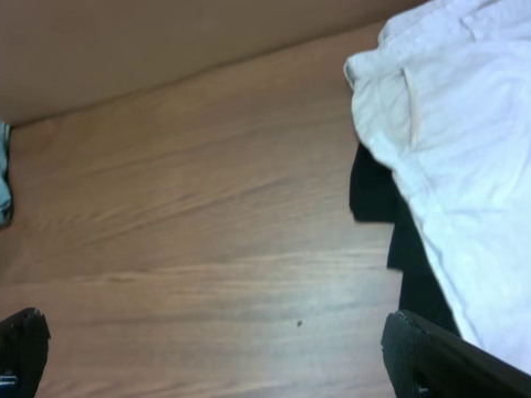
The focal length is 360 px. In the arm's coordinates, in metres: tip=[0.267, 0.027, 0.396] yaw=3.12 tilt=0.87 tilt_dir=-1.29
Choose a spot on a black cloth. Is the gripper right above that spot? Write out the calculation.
Black cloth: at (378, 206)
Going straight down, the gripper lands at: (325, 342)
Error right in the image ~ 0.088 m
Error up in the image ~ 0.172 m
Image right, in the arm's axes = (cos(yaw), sin(yaw)) = (cos(3.12), sin(3.12)) = (-1.000, 0.022)
Image up, in the arm's axes = (-sin(yaw), cos(yaw)) = (-0.022, -1.000)
Move = error right * image right + error up * image up = 0.088 * (-1.000, 0.022) + 0.172 * (-0.022, -1.000) = (-0.092, -0.170) m
New position = tip + move = (0.267, 0.027) + (-0.092, -0.170) = (0.175, -0.143) m
Length of the move = sqrt((-0.092)**2 + (-0.170)**2) = 0.193 m
Lined up (within 0.02 m)? 0.193 >= 0.02, so no
